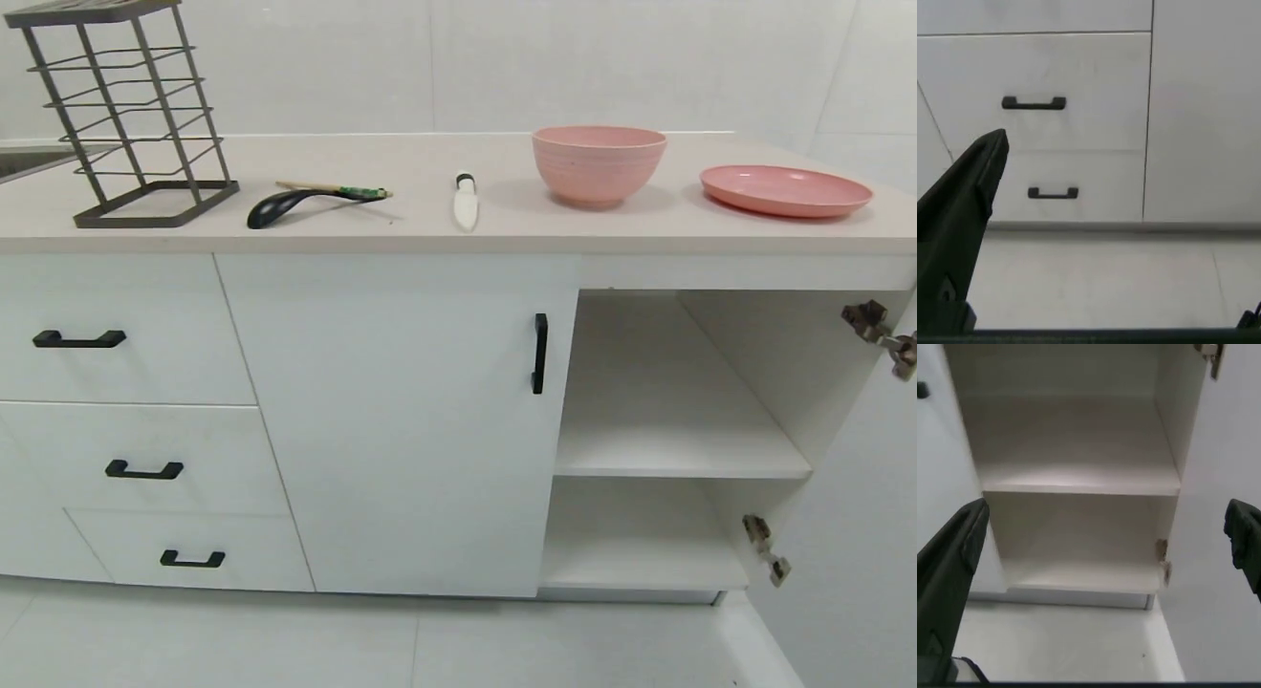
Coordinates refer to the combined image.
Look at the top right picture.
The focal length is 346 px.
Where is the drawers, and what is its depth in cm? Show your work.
Pixel: (1033, 91)
Endpoints: (927, 96), (1147, 92)
Size in the image = √((1147 - 927)² + (96 - 92)²) = 220 px
True size ≈ 36.3 cm
Distance = focal length · true size / size in the image = 346 · 36.3 / 220 = 57.1 cm
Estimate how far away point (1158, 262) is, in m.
0.80
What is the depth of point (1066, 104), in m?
0.57
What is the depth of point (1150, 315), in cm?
71.7
